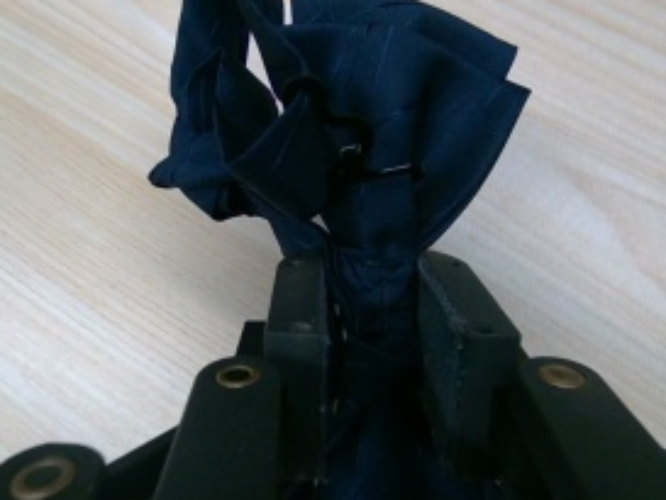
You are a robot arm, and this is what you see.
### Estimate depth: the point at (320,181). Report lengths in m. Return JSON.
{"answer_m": 0.093}

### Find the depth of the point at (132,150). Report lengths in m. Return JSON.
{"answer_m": 0.173}

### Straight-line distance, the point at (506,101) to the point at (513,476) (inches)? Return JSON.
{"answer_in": 2.4}

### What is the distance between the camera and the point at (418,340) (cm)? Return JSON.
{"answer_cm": 9.3}

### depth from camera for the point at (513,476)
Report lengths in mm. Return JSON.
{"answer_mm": 68}

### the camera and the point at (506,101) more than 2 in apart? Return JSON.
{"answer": true}

